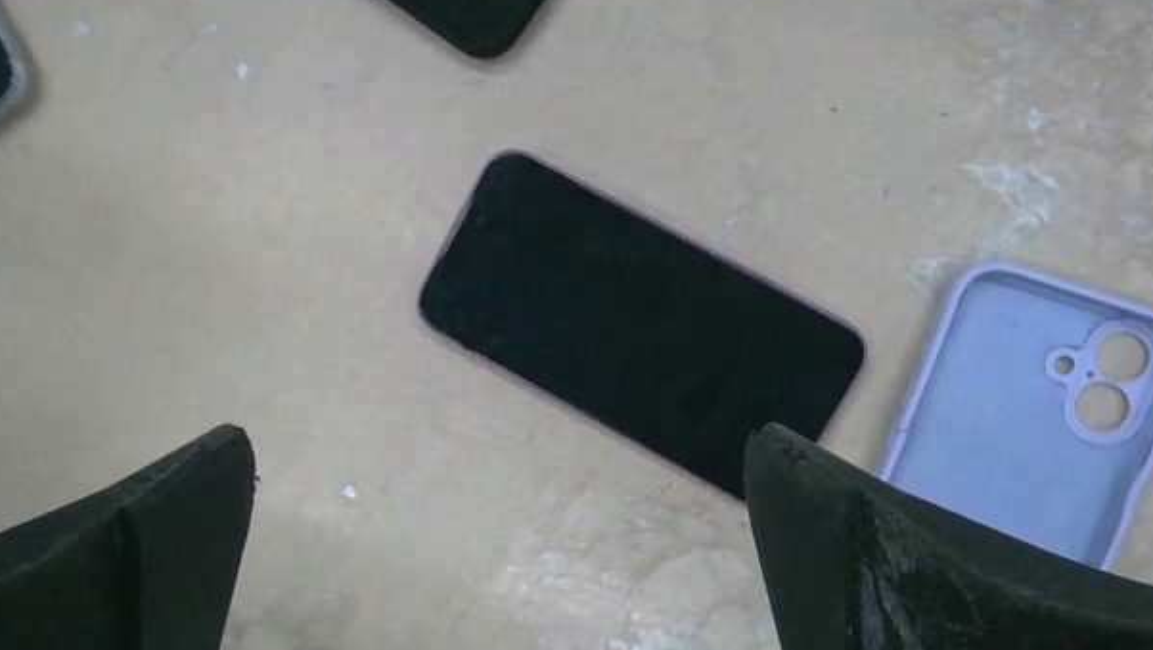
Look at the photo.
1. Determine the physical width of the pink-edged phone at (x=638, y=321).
approximately 2.8 in
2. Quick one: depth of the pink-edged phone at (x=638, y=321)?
approximately 11.3 in
